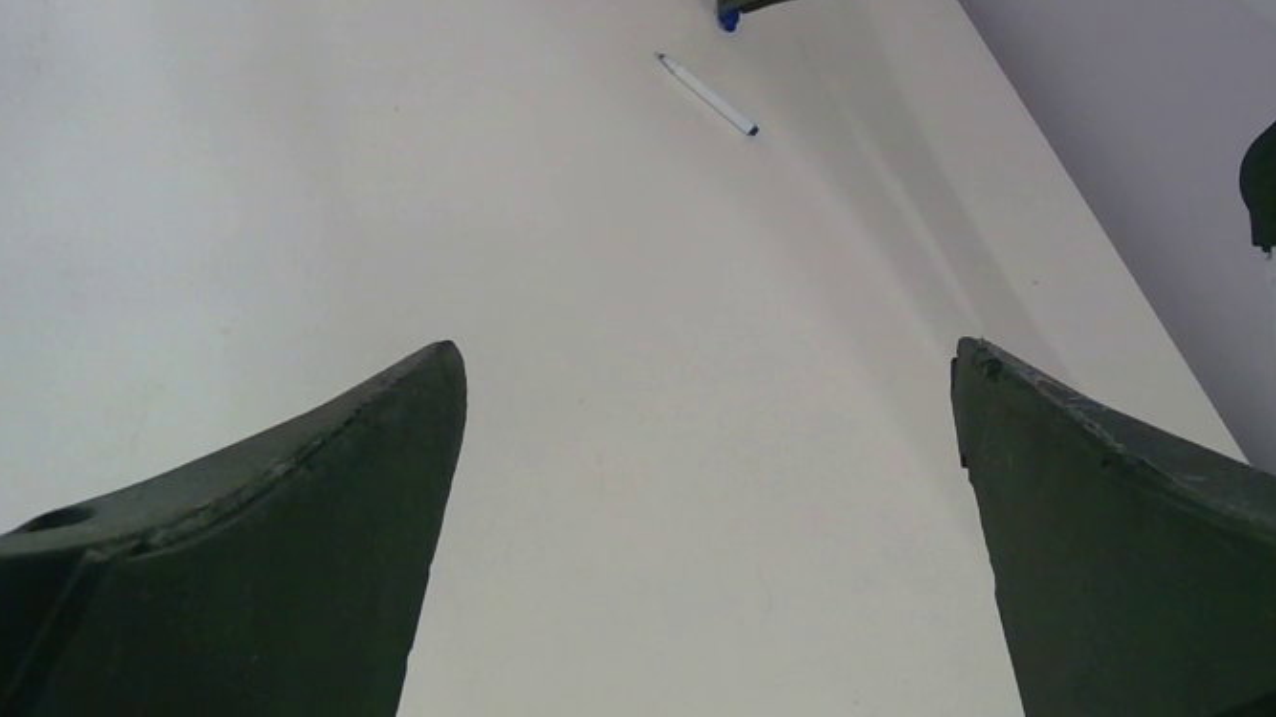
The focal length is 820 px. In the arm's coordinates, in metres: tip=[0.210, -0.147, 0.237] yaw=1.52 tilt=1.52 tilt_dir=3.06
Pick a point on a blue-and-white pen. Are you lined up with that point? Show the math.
Blue-and-white pen: pixel (693, 85)
Going straight down, the gripper lands at: (398, 623)
Gap right in the image ≈ 0.119 m
Gap up in the image ≈ 0.365 m
Image right, in the arm's axes = (cos(yaw), sin(yaw)) = (cos(1.52), sin(1.52)) = (0.051, 0.999)
Image up, in the arm's axes = (-sin(yaw), cos(yaw)) = (-0.999, 0.051)
Move = gap right × image right + gap up × image up = 0.119 × (0.051, 0.999) + 0.365 × (-0.999, 0.051) = (-0.359, 0.137) m
Target = tip + move = (0.210, -0.147) + (-0.359, 0.137) = (-0.149, -0.010) m
Distance to move = √((-0.359)² + 0.137²) = 0.384 m
Lined up (within 0.02 m)? 0.384 ≥ 0.02, so no
